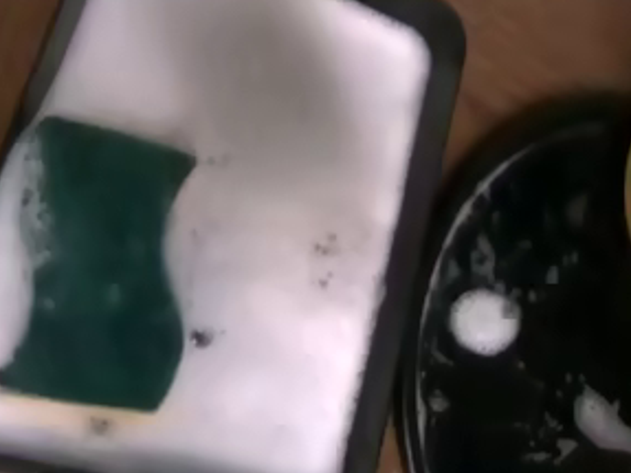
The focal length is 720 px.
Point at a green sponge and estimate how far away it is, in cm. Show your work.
Pixel: (100, 348)
Opposite edges: (85, 400), (111, 131)
Apparent span = sqrt((111 - 85)^2 + (400 - 131)^2) = 270 px
True span ≈ 11.2 cm
Distance = focal length * true span / apparent span = 720 * 11.2 / 270 = 29.9 cm
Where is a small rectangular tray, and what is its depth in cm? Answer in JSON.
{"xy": [231, 3], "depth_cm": 35.0}
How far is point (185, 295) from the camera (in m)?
0.324
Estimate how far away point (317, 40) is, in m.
0.365
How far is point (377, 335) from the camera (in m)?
0.355
